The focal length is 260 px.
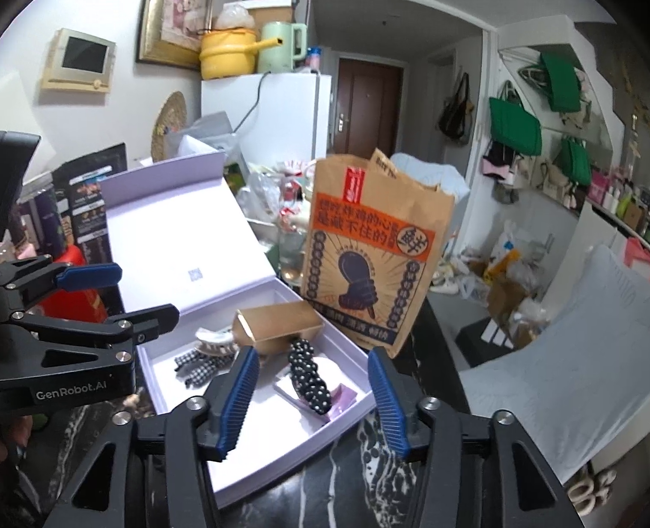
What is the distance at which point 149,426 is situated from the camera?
5.9 centimetres

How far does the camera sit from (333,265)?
32.4cm

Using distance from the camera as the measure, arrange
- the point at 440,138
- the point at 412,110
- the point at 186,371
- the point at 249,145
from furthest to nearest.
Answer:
the point at 412,110, the point at 440,138, the point at 249,145, the point at 186,371

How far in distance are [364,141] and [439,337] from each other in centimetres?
367.8

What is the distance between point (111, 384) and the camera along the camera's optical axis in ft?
0.239

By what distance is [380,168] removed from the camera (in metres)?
0.291

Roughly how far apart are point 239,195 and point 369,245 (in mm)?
298

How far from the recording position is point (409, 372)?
1.066ft

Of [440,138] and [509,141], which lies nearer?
[509,141]

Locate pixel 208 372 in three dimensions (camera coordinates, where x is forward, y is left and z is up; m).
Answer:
(0.277, 0.141, -0.130)

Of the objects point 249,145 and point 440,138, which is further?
point 440,138

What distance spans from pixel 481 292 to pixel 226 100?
193.8 centimetres

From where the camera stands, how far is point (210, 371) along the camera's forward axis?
0.279 metres

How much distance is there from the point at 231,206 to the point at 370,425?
38.4cm

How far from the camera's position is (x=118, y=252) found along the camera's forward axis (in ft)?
0.967

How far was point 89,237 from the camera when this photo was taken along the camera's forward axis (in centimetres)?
30.8

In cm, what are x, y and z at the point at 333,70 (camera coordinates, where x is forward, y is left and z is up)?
(294.8, -15.3, 269.0)

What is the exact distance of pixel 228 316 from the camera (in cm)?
35.6

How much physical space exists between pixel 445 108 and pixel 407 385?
7.816ft

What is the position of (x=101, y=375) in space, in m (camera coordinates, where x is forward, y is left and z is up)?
(0.069, 0.088, -0.042)

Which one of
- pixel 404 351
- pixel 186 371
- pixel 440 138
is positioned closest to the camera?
pixel 186 371

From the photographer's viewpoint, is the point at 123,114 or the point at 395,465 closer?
the point at 395,465

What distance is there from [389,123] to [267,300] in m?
3.778
